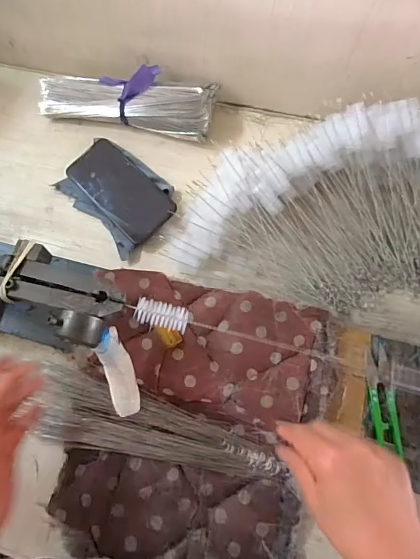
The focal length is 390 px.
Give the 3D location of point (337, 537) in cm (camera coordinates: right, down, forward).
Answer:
(8.8, 17.9, 31.6)

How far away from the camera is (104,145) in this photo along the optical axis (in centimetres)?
52.6

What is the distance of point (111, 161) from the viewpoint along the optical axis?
1.686 feet

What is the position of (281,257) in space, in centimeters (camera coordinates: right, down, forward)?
(8.6, -3.1, 48.8)

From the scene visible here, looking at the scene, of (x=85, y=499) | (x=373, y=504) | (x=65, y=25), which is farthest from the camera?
(x=65, y=25)

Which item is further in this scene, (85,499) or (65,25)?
(65,25)

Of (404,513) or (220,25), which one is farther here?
(220,25)

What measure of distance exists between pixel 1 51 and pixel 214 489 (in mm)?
702

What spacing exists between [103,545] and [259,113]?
0.574m

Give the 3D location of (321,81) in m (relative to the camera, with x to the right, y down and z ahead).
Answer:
(0.153, -0.275, 0.517)

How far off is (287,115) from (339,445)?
0.458 m

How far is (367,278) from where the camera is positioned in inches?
19.79

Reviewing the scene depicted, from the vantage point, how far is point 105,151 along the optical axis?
522 mm

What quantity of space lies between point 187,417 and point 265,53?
0.460m

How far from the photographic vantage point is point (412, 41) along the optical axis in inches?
17.41

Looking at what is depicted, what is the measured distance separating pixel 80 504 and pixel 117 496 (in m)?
0.039

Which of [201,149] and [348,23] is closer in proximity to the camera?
[348,23]

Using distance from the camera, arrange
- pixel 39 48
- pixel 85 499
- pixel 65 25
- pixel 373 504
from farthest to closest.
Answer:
pixel 39 48 > pixel 65 25 > pixel 85 499 > pixel 373 504

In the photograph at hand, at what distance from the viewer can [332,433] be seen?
0.343 meters

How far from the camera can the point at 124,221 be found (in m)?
0.503

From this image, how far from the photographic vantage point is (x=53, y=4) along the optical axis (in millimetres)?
464

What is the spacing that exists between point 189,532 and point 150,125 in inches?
19.29

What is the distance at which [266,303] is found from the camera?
43.5 cm
